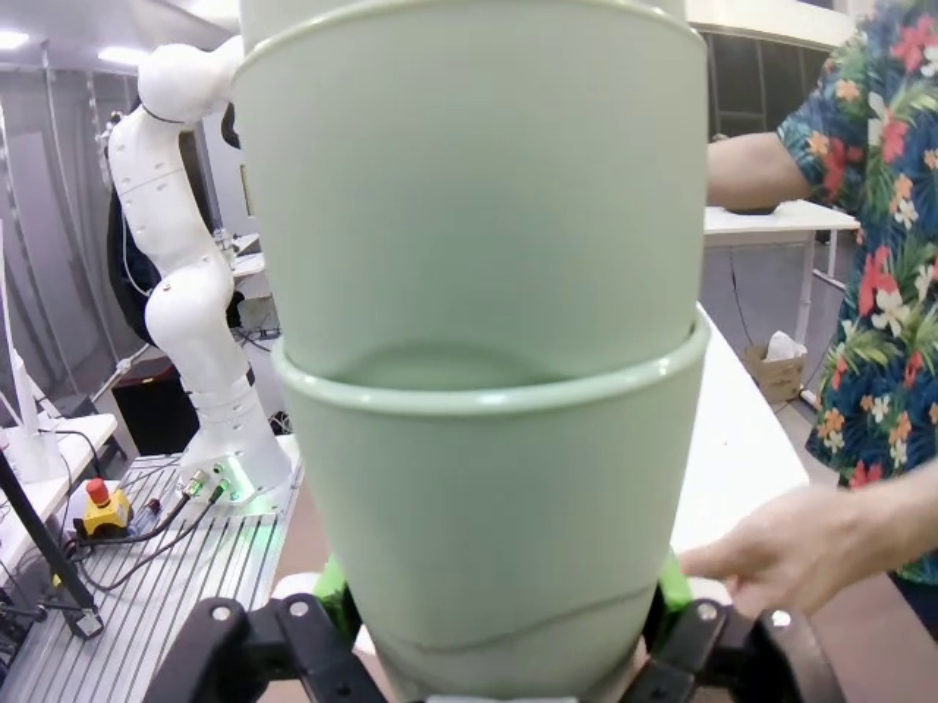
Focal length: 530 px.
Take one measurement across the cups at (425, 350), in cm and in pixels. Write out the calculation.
Physical size ≈ 6.8 cm
Edge pixels: (275, 352), (705, 347)
Size in the image = √((705 − 275)² + (352 − 347)²) = 430 px
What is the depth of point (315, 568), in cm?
50.8
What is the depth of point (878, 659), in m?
0.30
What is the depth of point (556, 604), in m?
0.08
